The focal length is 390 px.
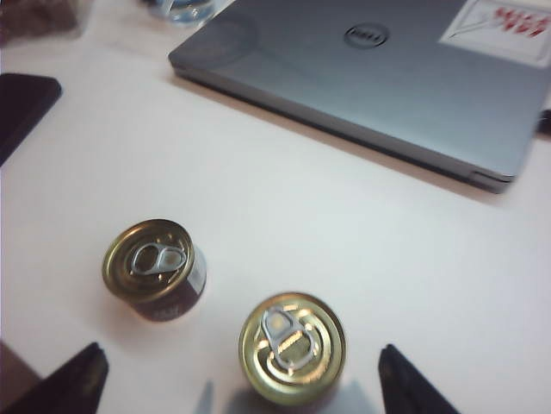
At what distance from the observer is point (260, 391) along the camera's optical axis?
17.8 cm

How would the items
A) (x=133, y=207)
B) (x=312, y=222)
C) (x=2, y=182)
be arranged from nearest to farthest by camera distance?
(x=312, y=222)
(x=133, y=207)
(x=2, y=182)

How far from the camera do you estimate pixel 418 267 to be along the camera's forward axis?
0.804ft

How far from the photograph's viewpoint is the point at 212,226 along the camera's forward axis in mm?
279

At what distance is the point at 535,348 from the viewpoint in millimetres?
210

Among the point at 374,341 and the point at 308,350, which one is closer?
the point at 308,350

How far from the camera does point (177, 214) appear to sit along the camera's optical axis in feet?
0.95

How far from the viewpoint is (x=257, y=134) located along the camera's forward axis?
32.9 cm

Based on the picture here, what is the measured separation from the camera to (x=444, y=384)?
8.07 inches

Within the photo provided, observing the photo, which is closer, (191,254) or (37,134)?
(191,254)

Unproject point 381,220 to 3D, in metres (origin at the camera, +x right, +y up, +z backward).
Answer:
(0.069, -0.010, -0.268)

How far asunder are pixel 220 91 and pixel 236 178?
110 millimetres

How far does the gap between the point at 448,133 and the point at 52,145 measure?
32.9 cm

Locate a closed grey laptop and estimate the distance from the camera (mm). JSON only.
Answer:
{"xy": [386, 77], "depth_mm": 326}

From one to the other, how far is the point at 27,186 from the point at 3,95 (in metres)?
0.13

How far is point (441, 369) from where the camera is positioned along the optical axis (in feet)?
0.69

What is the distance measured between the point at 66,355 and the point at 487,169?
0.29 m

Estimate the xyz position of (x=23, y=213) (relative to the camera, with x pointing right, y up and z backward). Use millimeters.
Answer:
(-199, -6, -305)
